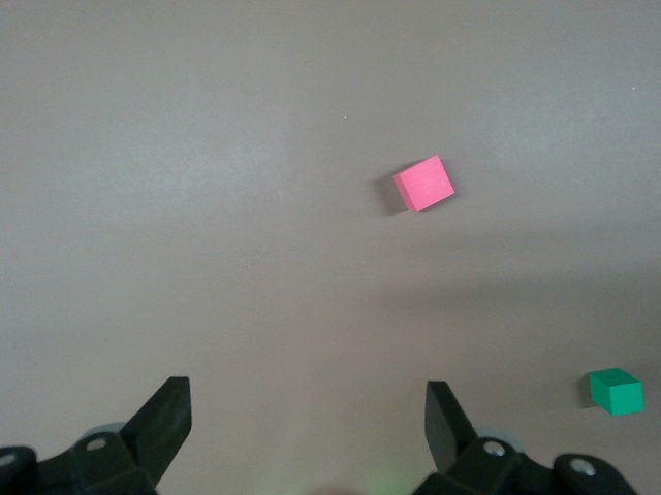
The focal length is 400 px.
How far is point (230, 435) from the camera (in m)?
0.669
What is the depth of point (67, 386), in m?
0.655
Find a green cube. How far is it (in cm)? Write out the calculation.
Position in the image: (616, 391)
Opposite edges: (613, 368), (620, 415)
Size in the image = √((620 - 613)² + (415 - 368)²) = 48 px
Actual size ≈ 7.2 cm
Depth = focal length · actual size / size in the image = 400 · 7.2 / 48 = 60.0 cm
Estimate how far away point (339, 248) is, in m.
0.624
